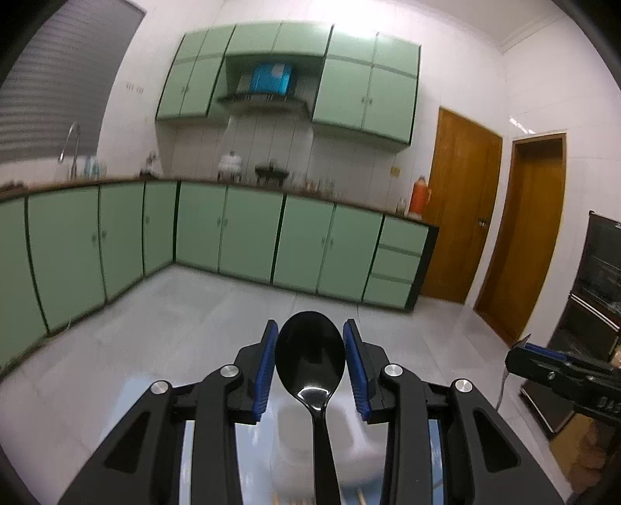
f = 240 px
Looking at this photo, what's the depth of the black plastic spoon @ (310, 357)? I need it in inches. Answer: 4.3in.
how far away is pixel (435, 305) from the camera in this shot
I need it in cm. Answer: 219.4cm.
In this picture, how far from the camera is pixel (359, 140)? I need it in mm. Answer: 1875mm.
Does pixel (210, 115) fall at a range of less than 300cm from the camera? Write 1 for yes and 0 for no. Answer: 1
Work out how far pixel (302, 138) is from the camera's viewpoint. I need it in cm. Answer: 202.6cm.
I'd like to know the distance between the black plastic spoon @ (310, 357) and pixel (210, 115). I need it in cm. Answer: 223.1cm.
